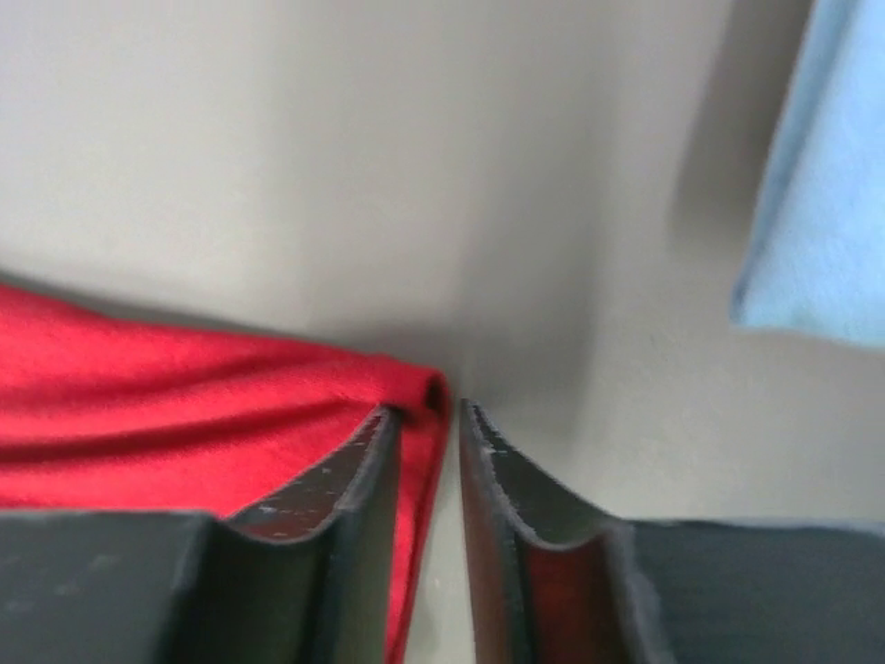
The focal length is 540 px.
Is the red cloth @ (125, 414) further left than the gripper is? Yes.
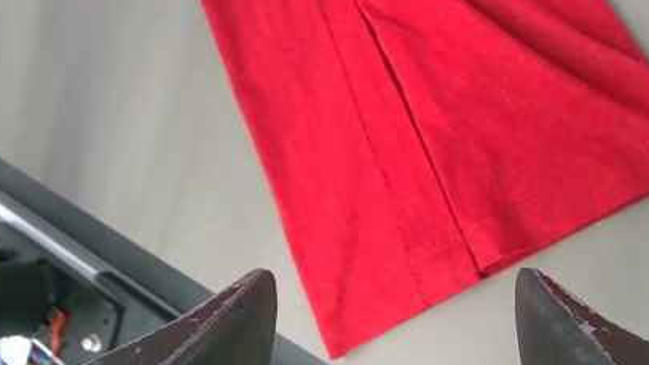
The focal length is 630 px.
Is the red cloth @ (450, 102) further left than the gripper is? No.
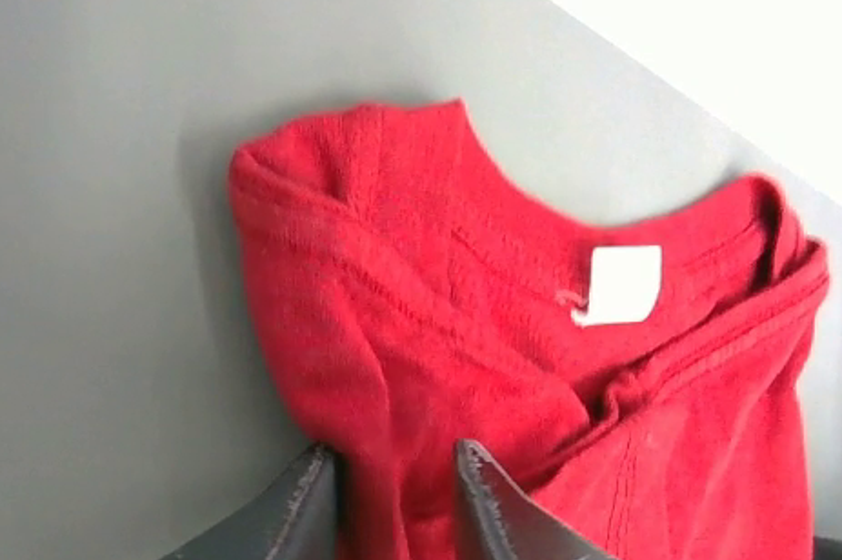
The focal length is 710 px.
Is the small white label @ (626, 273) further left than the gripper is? No.
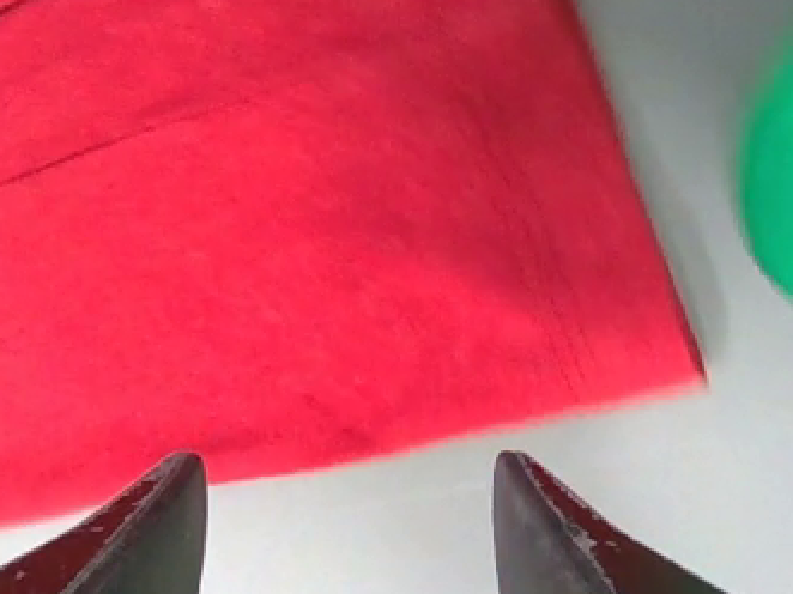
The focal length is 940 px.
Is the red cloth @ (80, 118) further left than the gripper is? Yes.
